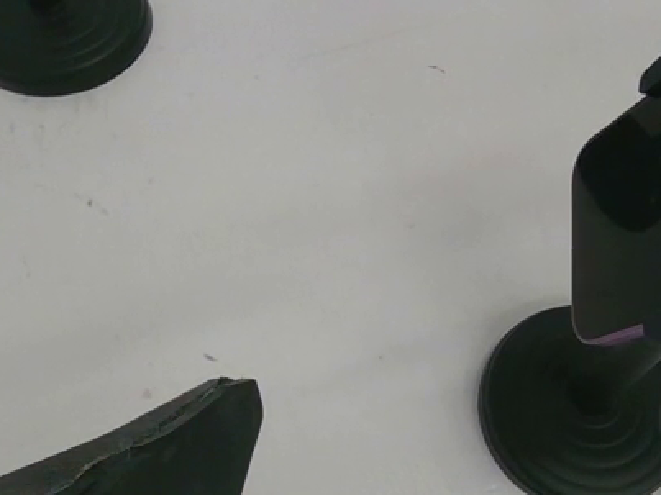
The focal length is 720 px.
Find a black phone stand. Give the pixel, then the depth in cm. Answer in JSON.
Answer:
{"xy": [578, 422], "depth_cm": 30.9}

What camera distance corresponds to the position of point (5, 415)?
13.68 inches

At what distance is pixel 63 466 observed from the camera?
10.0 centimetres

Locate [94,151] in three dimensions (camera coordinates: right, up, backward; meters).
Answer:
(-0.123, 0.050, -0.413)

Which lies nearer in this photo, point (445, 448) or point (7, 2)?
point (445, 448)

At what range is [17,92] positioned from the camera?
43.2cm

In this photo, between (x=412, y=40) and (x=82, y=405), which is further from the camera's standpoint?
(x=412, y=40)

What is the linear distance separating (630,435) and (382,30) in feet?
0.912

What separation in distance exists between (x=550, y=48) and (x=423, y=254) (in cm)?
16.4

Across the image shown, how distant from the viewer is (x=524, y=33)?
1.439ft

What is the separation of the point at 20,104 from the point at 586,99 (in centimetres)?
31.8

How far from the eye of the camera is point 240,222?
38.8cm

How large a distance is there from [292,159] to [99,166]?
101 mm

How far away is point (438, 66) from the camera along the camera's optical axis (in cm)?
43.0

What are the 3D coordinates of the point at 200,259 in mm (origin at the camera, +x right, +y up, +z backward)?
(-63, -7, -378)

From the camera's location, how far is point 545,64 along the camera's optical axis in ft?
1.401

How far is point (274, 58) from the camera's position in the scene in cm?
43.8
